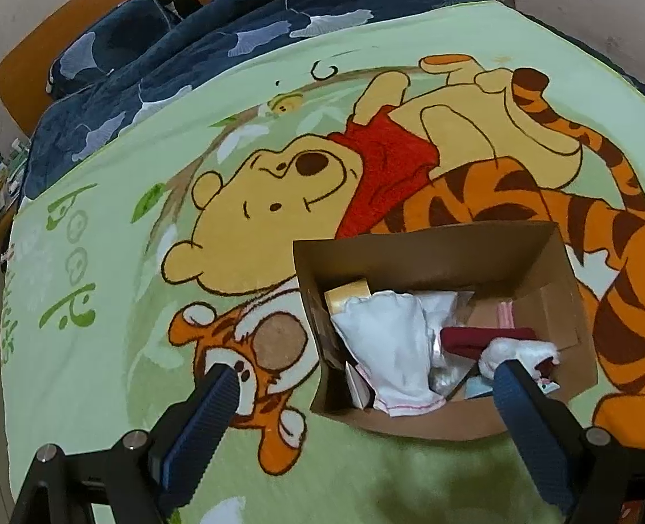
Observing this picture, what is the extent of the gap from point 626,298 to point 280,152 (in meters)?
0.590

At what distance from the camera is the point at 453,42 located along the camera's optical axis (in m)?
0.683

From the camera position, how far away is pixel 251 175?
57.7cm

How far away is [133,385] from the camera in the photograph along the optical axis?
45.4 centimetres

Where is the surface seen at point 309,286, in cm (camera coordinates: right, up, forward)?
(-1.1, -2.1, 30.2)

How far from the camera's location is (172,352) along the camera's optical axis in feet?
1.533

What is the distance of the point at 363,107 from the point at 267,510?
651mm

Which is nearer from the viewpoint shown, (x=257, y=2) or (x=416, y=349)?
(x=416, y=349)

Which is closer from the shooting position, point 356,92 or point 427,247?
point 427,247

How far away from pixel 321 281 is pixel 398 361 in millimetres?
112

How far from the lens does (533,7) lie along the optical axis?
100.8cm

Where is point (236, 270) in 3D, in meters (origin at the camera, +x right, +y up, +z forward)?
(-0.125, -0.011, 0.501)

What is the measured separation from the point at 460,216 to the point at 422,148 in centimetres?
14.7

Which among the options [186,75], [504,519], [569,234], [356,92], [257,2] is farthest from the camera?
[257,2]

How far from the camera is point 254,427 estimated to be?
0.392 metres

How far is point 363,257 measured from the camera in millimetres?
316

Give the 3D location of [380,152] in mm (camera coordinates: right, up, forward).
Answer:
(90, 176, 539)

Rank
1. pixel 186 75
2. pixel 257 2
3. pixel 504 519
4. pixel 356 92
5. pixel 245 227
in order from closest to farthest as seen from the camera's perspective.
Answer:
pixel 504 519
pixel 245 227
pixel 356 92
pixel 186 75
pixel 257 2

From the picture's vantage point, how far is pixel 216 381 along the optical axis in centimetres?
10.6

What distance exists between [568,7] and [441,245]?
1.420 m

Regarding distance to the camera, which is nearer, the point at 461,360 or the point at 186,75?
the point at 461,360

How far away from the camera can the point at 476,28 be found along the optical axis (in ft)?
2.313

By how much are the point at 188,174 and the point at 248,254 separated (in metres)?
0.248
